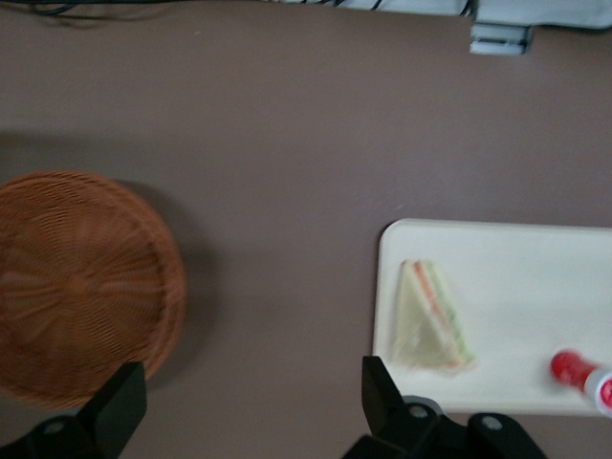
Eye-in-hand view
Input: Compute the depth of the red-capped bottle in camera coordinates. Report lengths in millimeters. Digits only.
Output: 479
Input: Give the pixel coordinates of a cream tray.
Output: column 535, row 277
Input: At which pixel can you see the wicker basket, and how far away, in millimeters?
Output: column 81, row 288, 485 millimetres
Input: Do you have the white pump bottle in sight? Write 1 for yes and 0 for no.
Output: 0
